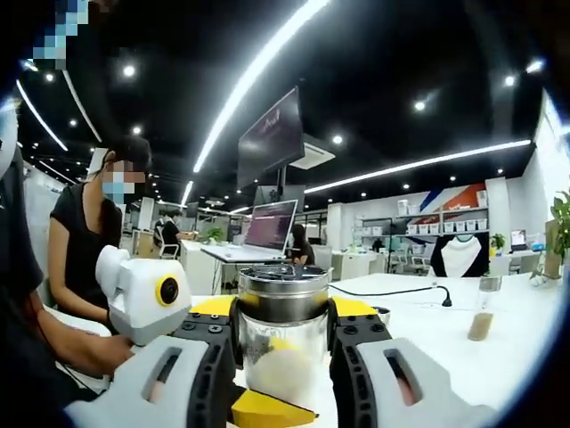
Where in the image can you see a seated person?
[89, 232]

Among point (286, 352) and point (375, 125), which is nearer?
point (286, 352)

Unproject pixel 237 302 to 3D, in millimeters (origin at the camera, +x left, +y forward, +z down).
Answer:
(26, 95, 50)

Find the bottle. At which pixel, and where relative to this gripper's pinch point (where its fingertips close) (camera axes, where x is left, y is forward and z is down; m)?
[283,334], offset (0.011, -0.048, 0.005)

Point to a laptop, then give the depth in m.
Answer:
(272, 225), 0.844 m

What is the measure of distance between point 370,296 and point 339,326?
2.029ft

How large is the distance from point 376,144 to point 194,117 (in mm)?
3408

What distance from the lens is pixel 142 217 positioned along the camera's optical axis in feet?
16.412

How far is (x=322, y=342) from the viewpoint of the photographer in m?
0.088

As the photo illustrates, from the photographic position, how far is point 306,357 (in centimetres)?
8.1

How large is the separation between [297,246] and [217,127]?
2114 millimetres

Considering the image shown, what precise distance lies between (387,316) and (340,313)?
0.604ft

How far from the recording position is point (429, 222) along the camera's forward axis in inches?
149.79

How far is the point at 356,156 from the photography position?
12.159ft

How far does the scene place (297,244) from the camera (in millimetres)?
2387

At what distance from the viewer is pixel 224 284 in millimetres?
2477

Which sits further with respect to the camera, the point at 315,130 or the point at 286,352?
the point at 315,130

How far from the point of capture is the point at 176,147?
3680 mm

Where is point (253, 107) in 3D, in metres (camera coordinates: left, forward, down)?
(0.464, 2.558, -1.646)

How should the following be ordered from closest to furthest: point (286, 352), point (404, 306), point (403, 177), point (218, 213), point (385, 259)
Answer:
point (286, 352)
point (404, 306)
point (385, 259)
point (403, 177)
point (218, 213)
